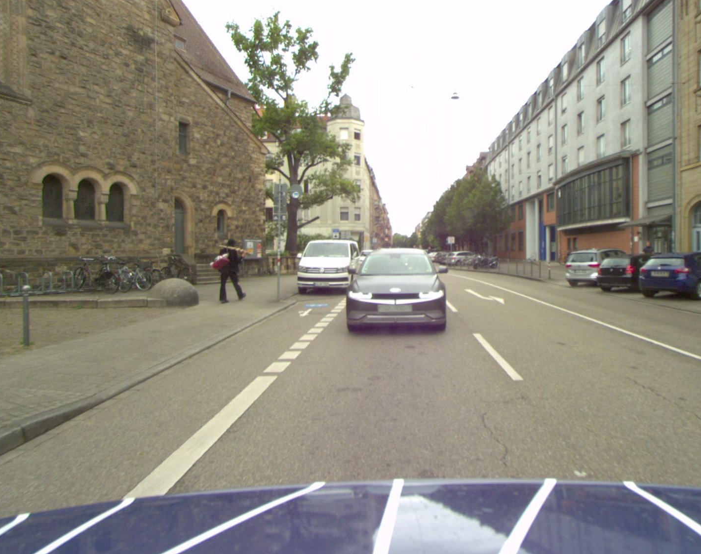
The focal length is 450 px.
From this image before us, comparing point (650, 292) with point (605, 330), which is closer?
point (605, 330)

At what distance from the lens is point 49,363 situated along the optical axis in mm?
7101

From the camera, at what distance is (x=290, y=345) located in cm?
836

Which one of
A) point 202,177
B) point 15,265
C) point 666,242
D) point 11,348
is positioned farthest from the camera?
point 666,242

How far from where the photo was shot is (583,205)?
31381mm

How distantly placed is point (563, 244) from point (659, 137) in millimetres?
15484

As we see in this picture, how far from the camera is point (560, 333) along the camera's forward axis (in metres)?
8.83

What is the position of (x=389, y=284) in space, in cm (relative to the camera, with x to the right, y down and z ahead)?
(83, 13, 894)

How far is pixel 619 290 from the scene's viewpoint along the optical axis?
15812mm

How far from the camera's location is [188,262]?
18283mm

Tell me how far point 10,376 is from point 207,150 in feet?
55.0

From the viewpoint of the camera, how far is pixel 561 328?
374 inches

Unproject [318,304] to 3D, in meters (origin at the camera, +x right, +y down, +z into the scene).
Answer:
(-0.89, 0.83, 14.31)

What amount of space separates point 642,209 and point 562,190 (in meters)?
12.1

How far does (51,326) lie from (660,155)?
28375 mm

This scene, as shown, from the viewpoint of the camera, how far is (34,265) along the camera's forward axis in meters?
14.7

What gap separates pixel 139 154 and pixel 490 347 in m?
15.3

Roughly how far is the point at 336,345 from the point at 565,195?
33540 mm

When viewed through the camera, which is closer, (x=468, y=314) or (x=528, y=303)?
(x=468, y=314)

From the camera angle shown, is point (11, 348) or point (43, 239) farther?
point (43, 239)

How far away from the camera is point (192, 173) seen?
20.8 metres

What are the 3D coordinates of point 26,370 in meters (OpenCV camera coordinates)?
(-4.30, 1.24, 6.69)

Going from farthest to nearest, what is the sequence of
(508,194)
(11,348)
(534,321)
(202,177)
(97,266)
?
(508,194), (202,177), (97,266), (534,321), (11,348)
